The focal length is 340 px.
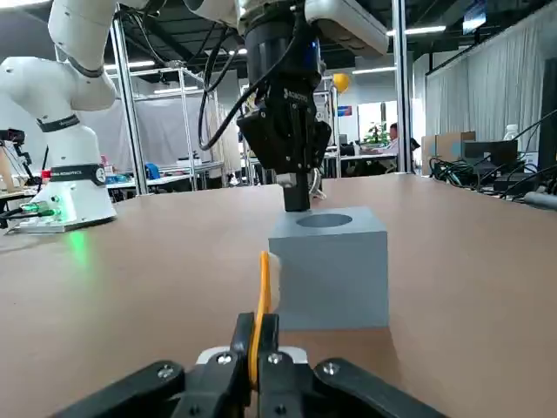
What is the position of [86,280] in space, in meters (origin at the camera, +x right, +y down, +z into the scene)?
(-0.253, 0.092, 0.439)

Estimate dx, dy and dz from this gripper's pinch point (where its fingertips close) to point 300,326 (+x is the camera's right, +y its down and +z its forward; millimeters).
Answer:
(26, 39, 117)

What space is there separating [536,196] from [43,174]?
3.620 feet

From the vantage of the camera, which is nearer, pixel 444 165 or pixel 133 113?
pixel 444 165

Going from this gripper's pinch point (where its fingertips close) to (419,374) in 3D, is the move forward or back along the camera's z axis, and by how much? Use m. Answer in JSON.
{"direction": "forward", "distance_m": 0.055}

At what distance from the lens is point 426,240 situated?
0.48 m

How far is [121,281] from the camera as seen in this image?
0.42 m

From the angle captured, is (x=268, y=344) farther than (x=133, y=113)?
No

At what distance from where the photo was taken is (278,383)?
93 millimetres

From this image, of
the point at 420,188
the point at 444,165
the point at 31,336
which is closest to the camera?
the point at 31,336

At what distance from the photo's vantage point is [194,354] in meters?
0.25

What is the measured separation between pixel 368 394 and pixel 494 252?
403mm

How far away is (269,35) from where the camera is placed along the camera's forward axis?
307mm

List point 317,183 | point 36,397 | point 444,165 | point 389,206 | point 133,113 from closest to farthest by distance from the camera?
point 36,397 < point 389,206 < point 317,183 < point 444,165 < point 133,113

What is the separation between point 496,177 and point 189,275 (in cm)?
95.3

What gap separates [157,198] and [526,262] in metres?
1.24

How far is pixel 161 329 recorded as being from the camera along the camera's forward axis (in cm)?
29.5

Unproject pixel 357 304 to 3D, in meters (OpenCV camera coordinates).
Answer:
(0.061, 0.074, 0.264)

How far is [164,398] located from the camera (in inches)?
3.76

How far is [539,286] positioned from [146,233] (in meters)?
0.64

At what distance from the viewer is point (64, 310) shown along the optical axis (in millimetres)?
352

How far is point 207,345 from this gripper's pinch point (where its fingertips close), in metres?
0.13

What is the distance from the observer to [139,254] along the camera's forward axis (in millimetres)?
542

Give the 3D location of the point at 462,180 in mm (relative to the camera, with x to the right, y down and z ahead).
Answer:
(535, -87, 979)

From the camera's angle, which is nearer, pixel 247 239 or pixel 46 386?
pixel 46 386

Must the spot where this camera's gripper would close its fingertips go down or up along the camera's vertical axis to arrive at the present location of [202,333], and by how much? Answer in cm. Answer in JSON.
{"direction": "down", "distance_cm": 4.9}

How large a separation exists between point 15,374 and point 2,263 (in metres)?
0.41
